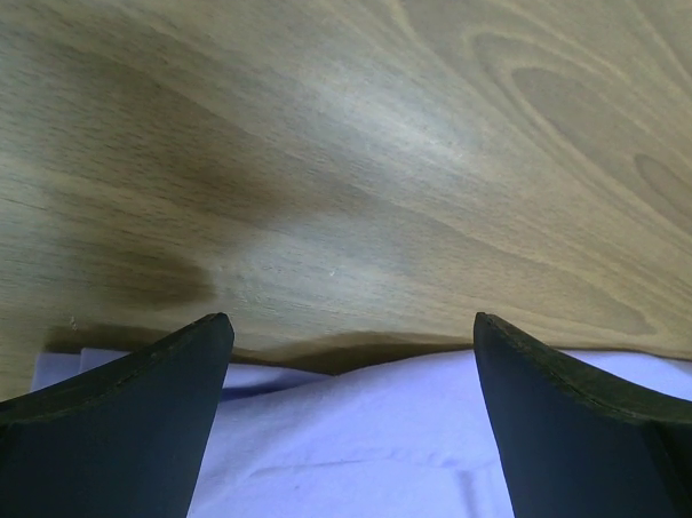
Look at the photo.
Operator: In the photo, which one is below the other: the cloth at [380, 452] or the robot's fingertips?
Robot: the cloth at [380, 452]
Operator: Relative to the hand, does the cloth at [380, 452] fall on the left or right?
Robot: right
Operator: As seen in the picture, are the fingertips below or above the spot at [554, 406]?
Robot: above
